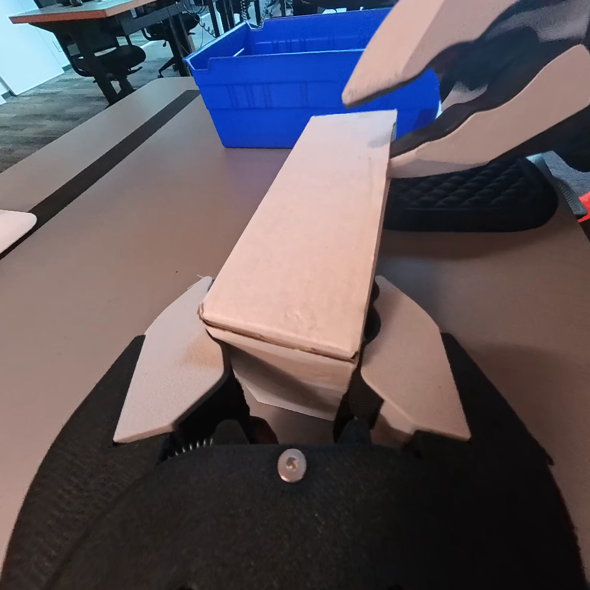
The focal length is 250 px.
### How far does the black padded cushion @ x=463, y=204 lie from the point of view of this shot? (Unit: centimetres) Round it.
23 centimetres

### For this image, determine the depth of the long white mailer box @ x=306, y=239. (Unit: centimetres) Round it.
9 centimetres

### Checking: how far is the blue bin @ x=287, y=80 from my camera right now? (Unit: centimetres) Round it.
28 centimetres

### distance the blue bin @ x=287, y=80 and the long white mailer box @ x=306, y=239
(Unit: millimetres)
296 millimetres

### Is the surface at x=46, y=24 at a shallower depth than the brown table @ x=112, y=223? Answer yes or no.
No

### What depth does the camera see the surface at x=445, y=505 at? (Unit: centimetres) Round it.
4 centimetres

